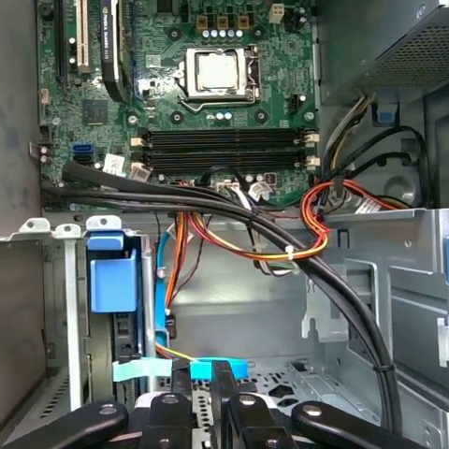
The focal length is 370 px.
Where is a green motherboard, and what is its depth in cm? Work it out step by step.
Pixel: (182, 46)
Endpoints: (39, 102), (314, 102)
Size in pixels = 314 - 39 = 275 px
Actual size ~ 24.3 cm
Depth = focal length * actual size / size in pixels = 370 * 24.3 / 275 = 32.7 cm
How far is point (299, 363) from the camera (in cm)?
34.2
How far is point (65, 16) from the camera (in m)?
0.319
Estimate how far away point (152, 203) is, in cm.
25.6
